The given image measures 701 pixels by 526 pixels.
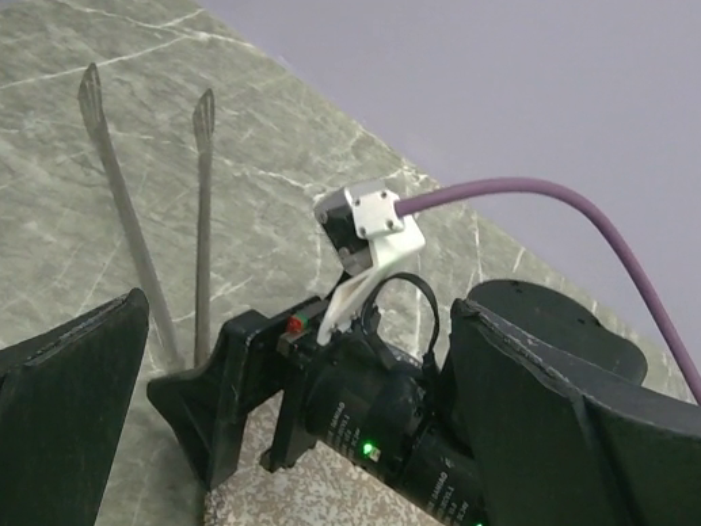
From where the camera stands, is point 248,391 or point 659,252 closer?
point 248,391

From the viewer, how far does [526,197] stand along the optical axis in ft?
2.27

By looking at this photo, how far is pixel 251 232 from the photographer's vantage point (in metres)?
0.47

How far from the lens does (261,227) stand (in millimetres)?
479

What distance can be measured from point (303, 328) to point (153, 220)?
0.717 feet

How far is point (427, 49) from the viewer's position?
576 millimetres

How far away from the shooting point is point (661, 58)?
53.9 cm

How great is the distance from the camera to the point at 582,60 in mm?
554

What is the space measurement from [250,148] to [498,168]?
0.32m

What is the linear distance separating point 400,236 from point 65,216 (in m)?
0.26

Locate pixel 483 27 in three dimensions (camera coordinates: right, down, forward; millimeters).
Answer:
(138, -244, 549)

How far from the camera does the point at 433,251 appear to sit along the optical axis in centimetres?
61.6

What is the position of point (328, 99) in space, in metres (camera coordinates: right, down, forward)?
(-0.027, -0.198, 0.635)

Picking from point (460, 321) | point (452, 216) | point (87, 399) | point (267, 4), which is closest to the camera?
point (87, 399)

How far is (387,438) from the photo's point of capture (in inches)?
9.80

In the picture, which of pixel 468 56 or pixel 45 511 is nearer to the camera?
pixel 45 511

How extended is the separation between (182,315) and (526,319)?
270mm

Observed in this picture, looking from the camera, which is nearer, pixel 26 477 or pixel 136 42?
pixel 26 477

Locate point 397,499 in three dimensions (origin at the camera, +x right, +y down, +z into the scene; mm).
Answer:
(37, 185, 424)

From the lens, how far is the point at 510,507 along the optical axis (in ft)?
0.34

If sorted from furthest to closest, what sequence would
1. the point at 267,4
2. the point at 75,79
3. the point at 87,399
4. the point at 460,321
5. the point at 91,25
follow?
the point at 267,4 > the point at 91,25 > the point at 75,79 > the point at 460,321 > the point at 87,399

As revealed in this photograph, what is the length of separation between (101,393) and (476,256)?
58.7cm

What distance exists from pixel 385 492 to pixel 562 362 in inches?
14.07
